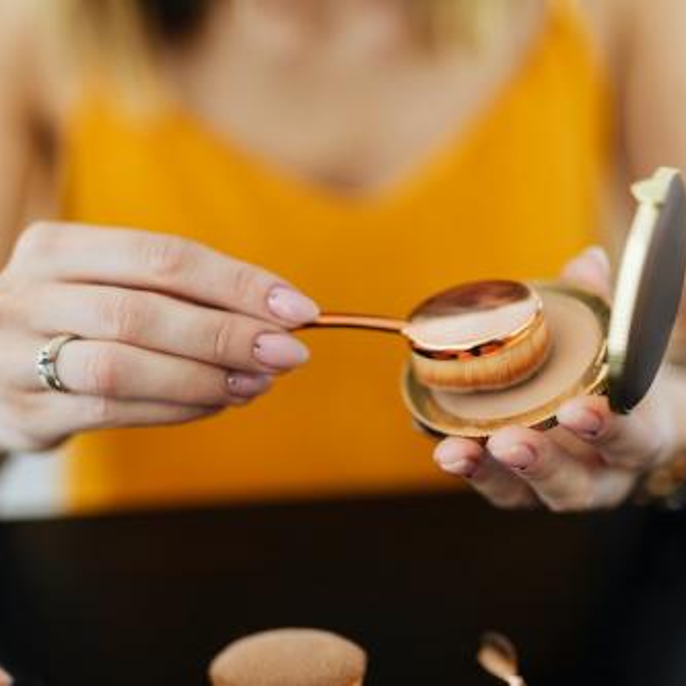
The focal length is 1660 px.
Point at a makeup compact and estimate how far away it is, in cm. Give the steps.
Position in the image: (544, 332)
Edge pixels: (404, 398), (684, 266)
Size in pixels = sqrt((684 - 404)^2 + (398 - 266)^2) = 310 px
Real size ≈ 9.3 cm
Distance from the camera = focal length * real size / size in pixels = 1660 * 9.3 / 310 = 49.8 cm
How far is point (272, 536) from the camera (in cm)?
62.4
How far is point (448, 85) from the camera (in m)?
0.79
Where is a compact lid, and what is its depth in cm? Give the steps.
Position in the image: (647, 287)
Edge pixels: (625, 410), (670, 169)
Size in pixels = sqrt((670 - 625)^2 + (410 - 169)^2) = 245 px
Real size ≈ 6.6 cm
Distance from the camera = focal length * real size / size in pixels = 1660 * 6.6 / 245 = 44.7 cm
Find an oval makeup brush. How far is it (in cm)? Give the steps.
Position in the image: (468, 334)
Edge pixels: (310, 326), (549, 336)
Size in pixels = sqrt((549 - 310)^2 + (336 - 326)^2) = 239 px
Real size ≈ 7.2 cm
Distance from the camera = focal length * real size / size in pixels = 1660 * 7.2 / 239 = 50.0 cm
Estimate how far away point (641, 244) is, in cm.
44.0
